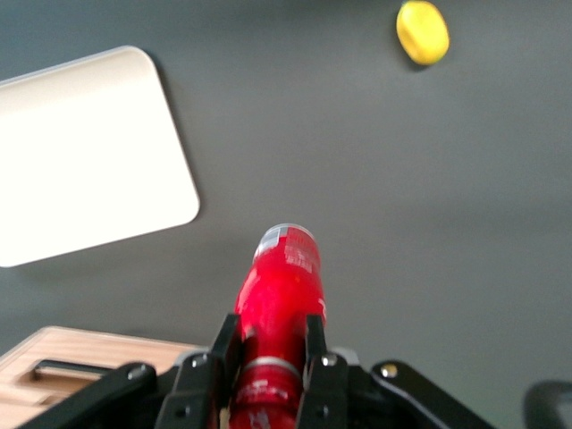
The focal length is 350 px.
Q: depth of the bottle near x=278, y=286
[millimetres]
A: 163 millimetres.
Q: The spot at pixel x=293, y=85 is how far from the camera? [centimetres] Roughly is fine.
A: 49 centimetres.
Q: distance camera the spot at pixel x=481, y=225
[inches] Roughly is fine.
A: 21 inches.
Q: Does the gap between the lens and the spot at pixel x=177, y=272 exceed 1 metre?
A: No.
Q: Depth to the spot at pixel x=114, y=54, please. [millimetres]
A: 485 millimetres.
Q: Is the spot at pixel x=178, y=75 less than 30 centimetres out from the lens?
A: No.
